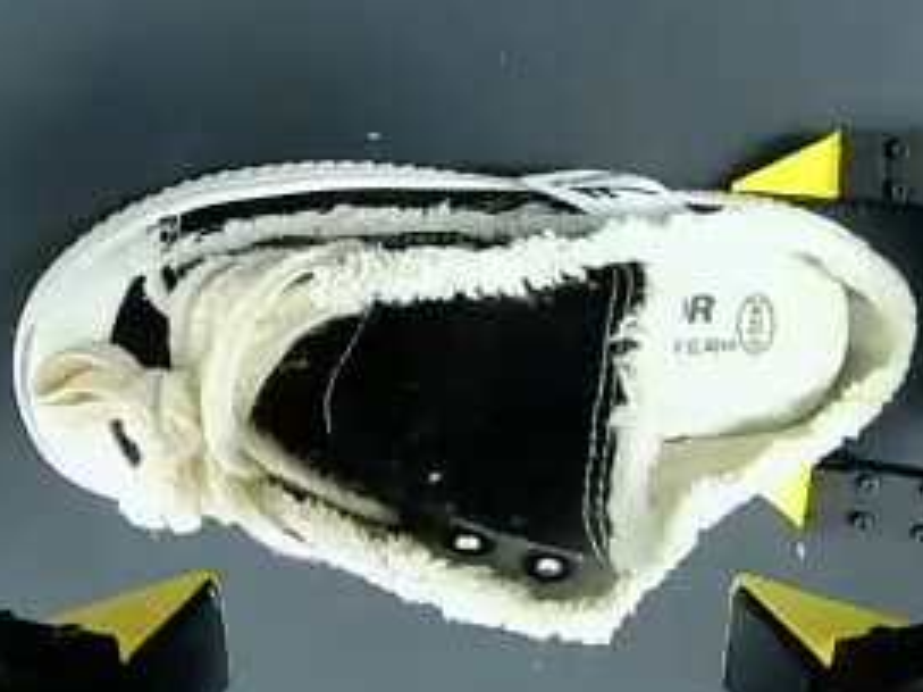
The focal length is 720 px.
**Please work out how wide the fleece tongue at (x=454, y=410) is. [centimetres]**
4.6 cm

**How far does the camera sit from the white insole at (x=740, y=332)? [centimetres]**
19.8 cm

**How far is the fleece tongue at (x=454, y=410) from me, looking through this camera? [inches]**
5.3 in

